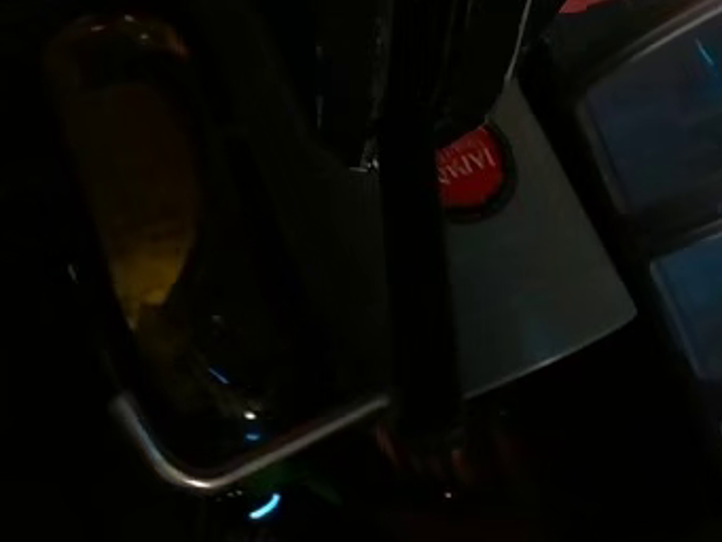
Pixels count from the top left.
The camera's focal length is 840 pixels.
range offset the spot at pixel (668, 295) behind the spot at pixel (354, 280) - 0.148 m
depth reading for the spot at pixel (585, 246) - 0.342 m
est. distance the spot at pixel (564, 253) to the spot at pixel (316, 430) - 0.120 m
the spot at pixel (316, 430) range from camera - 0.296 m
the spot at pixel (191, 286) z distance from camera - 0.444 m
the spot at pixel (564, 253) range from camera - 0.332 m
